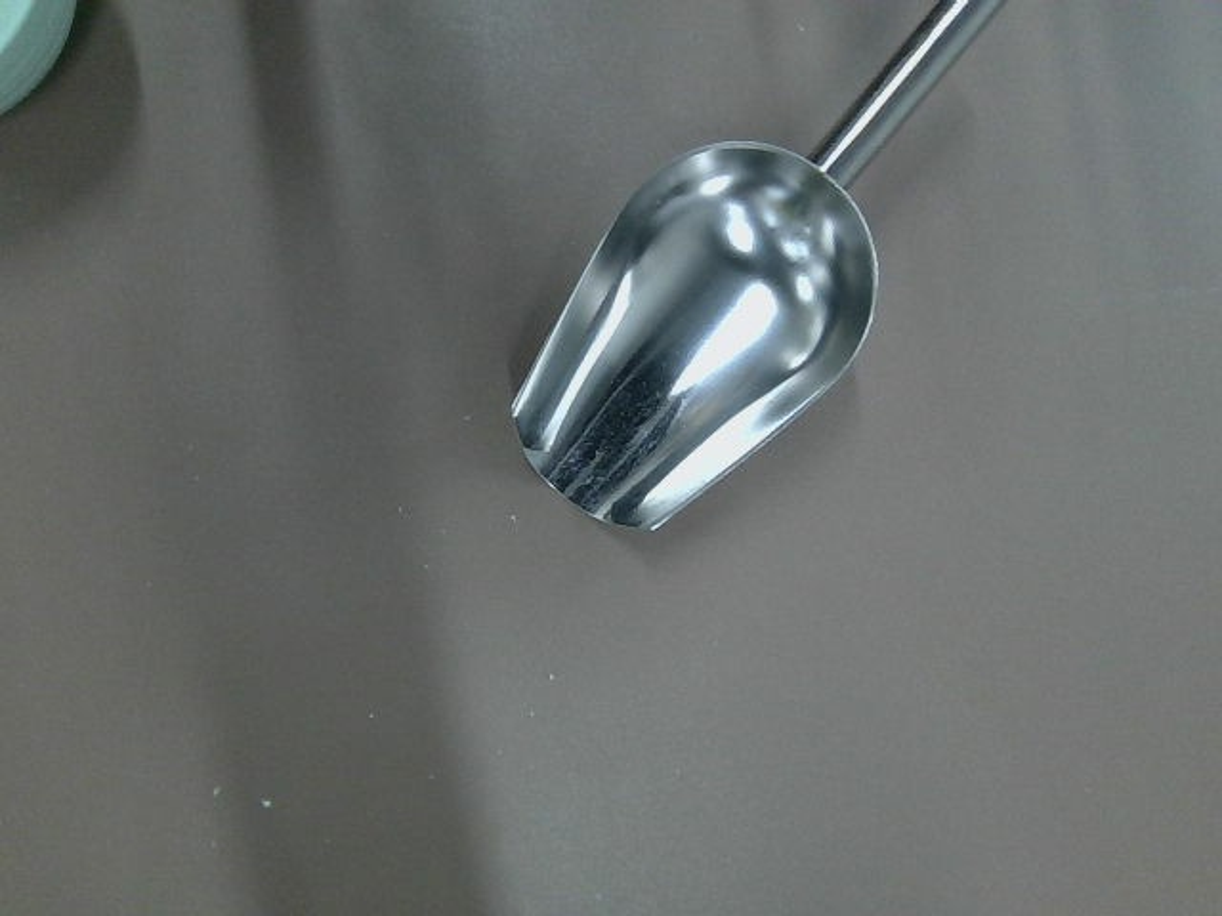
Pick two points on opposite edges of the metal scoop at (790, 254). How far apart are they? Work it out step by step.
Real size: about 9.0 cm
Opposite edges: (667, 170), (874, 312)
Apparent size = sqrt((874 - 667)^2 + (312 - 170)^2) = 251 px
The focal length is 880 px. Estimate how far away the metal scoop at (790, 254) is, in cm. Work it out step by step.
Distance from the camera = focal length * real size / apparent size = 880 * 9.0 / 251 = 31.6 cm
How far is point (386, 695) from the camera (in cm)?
33.7
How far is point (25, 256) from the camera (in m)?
0.334
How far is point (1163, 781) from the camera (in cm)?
35.3
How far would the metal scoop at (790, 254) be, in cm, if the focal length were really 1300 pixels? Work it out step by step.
Distance from the camera = focal length * real size / apparent size = 1300 * 9.0 / 251 = 46.6 cm
